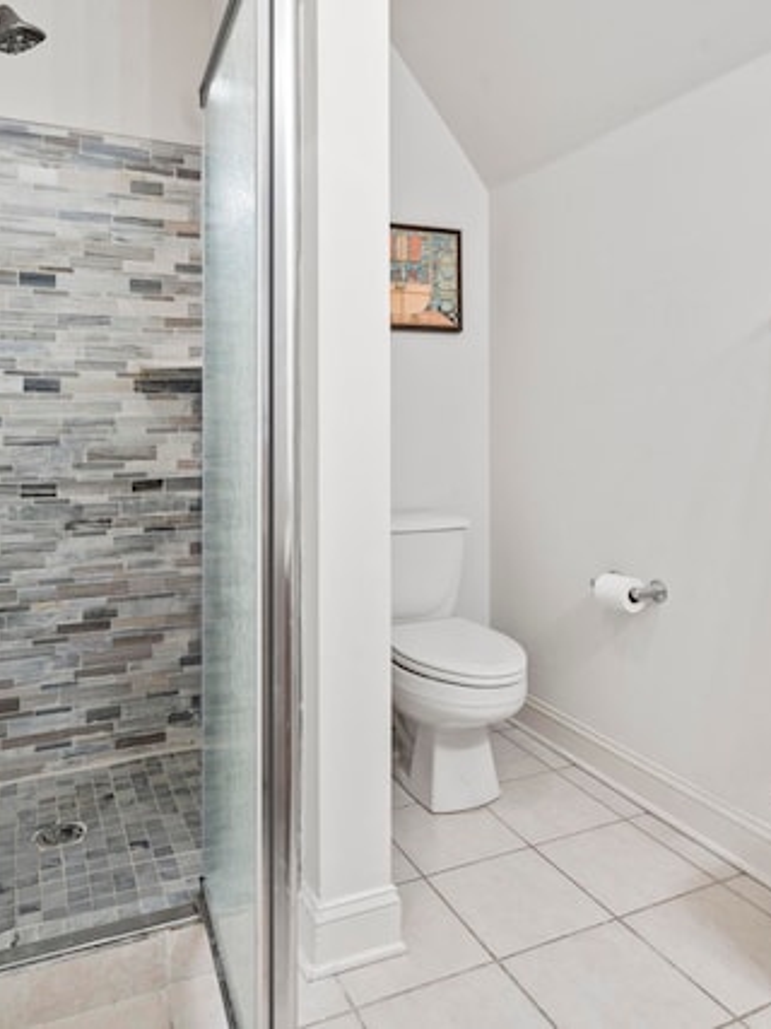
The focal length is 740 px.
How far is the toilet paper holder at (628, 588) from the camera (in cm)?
201.4
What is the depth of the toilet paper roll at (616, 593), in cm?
203.1
